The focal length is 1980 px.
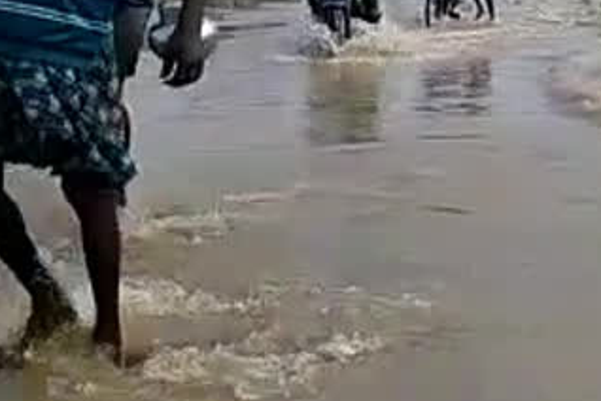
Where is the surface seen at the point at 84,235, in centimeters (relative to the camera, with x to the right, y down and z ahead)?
(-56, 9, 510)

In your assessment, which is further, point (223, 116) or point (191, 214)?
point (223, 116)

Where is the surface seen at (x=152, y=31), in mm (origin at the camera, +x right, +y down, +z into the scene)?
(-461, -526, 6151)

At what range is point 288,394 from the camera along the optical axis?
4.97m

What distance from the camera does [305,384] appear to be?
506 centimetres

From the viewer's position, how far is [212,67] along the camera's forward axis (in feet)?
52.1

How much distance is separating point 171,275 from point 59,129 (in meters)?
1.76

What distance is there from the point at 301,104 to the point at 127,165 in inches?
295

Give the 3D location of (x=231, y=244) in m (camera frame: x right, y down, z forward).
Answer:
(-0.25, 0.16, 7.15)

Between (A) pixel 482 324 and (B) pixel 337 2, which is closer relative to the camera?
(A) pixel 482 324

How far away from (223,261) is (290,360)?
1.53 metres

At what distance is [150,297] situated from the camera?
6.15m

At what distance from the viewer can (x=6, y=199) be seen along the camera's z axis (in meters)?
5.07

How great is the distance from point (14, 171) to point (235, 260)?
2554 mm

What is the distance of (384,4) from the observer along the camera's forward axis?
27.5 m

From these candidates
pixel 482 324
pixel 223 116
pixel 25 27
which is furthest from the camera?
pixel 223 116

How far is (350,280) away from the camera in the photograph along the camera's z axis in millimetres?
6403

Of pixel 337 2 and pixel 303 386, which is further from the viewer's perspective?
pixel 337 2

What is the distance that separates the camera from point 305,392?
499 cm

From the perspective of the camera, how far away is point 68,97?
4.86 meters

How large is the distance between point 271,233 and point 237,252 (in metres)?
0.43

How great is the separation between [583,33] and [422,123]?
1045 cm

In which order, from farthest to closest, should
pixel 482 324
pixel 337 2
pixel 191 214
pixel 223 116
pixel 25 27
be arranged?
pixel 337 2, pixel 223 116, pixel 191 214, pixel 482 324, pixel 25 27
